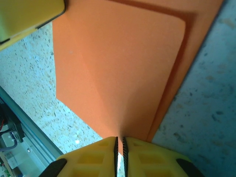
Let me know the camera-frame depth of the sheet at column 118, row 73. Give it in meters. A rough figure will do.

The range from the camera to the sheet at column 118, row 73 is 0.08 m.

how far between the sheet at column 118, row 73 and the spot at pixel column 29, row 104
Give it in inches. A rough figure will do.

Between the sheet at column 118, row 73 and the spot at pixel column 29, row 104, the distance is 7 in.

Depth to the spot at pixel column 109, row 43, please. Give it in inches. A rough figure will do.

From the viewpoint of this photo, the spot at pixel column 109, row 43 is 3 in away.

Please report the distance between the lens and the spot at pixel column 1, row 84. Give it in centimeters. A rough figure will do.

The spot at pixel column 1, row 84 lies at roughly 29 cm from the camera.

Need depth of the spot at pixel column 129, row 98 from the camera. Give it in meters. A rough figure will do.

From the viewpoint of this photo, the spot at pixel column 129, row 98 is 0.08 m away.

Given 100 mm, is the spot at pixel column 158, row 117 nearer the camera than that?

Yes

